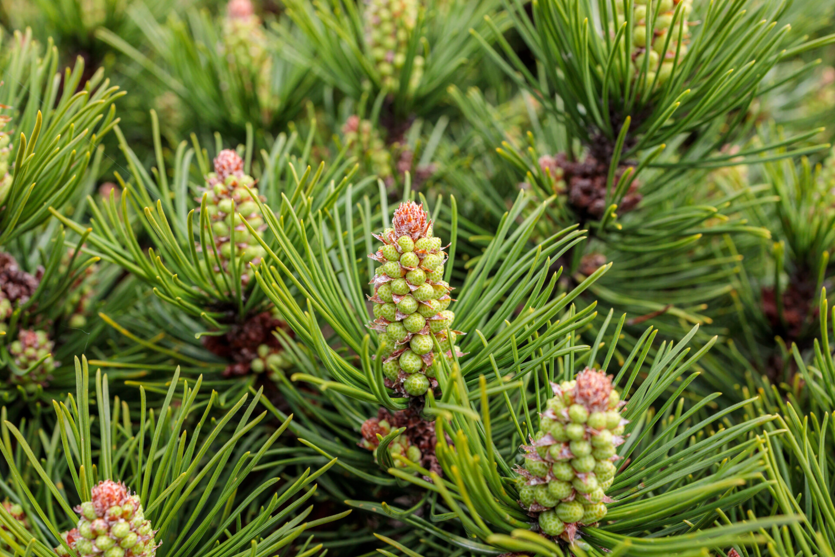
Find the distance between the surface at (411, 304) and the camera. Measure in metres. 0.145 m.
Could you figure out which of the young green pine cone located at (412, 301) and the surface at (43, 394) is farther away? The surface at (43, 394).
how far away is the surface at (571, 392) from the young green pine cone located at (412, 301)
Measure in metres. 0.037 m.
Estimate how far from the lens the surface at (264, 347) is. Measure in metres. 0.188 m.
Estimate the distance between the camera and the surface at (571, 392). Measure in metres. 0.130 m.
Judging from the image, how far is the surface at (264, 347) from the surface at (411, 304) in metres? 0.060 m.
